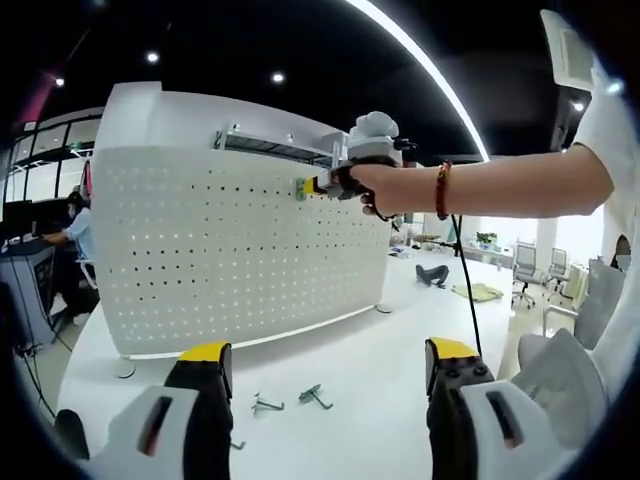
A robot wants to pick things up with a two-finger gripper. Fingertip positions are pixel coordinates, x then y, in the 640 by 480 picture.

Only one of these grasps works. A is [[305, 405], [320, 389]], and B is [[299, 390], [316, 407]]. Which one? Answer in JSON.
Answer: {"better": "B", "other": "slips"}

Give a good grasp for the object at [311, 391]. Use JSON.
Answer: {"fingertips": [[304, 389], [323, 404]]}

